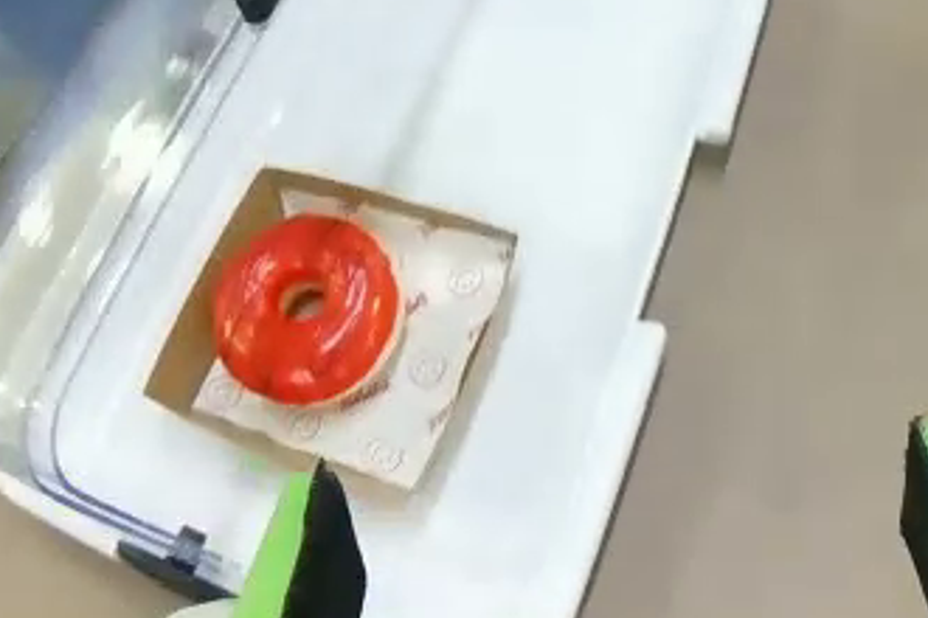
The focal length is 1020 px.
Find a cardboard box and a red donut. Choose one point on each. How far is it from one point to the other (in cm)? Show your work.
Cardboard box: pixel (454, 262), depth ≈ 48.0 cm
Red donut: pixel (307, 296), depth ≈ 46.7 cm
Gap across the image ≈ 7.0 cm
Depth gap = 48.0 − 46.7 = 1.3 cm
Straight-line distance = √(gap across the image² + depth gap²) = √(7.0² + 1.3²) = 7.1 cm
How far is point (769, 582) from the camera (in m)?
0.394
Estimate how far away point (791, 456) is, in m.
0.422
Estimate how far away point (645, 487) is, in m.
0.424
